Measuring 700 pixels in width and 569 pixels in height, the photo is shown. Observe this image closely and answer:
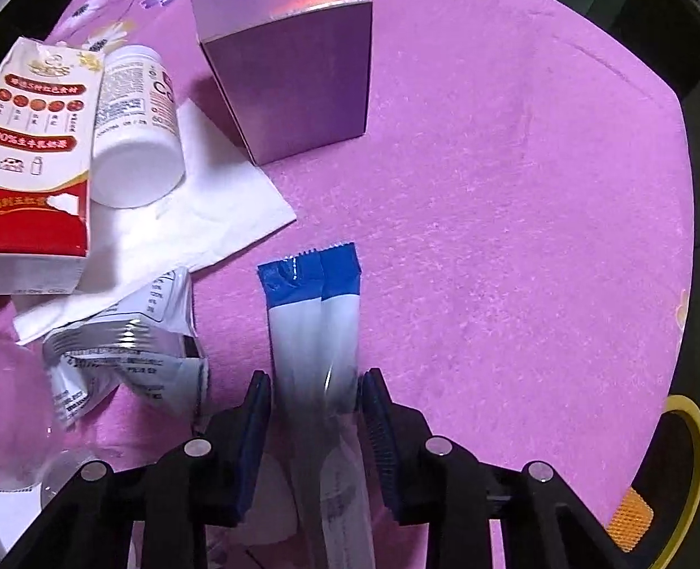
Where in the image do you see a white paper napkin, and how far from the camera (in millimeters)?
[213,208], 153 millimeters

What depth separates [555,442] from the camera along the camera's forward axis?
136 millimetres

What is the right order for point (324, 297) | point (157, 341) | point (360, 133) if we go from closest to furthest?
point (157, 341) < point (324, 297) < point (360, 133)

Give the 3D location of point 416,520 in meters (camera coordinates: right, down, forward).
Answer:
(0.017, 0.054, 0.067)

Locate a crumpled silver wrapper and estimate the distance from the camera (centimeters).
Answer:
[134,372], 10.3 centimeters

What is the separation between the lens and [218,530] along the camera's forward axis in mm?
114

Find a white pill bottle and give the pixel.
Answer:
(139, 140)

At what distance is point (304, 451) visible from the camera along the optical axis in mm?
119

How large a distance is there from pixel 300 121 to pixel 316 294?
75 millimetres

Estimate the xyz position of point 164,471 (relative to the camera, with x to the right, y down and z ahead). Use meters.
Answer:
(-0.042, 0.043, 0.064)

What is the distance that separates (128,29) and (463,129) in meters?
0.274

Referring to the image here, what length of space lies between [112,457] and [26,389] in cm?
7.8

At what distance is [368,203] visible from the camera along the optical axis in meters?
0.156

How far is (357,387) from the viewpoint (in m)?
0.130

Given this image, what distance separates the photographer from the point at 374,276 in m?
0.149

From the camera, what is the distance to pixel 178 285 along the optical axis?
12.5 centimetres

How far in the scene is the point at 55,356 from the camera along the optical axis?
9.8cm

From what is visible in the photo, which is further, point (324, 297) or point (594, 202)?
point (594, 202)

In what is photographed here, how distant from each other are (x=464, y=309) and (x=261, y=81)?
0.123 m

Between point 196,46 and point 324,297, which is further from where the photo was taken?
point 196,46
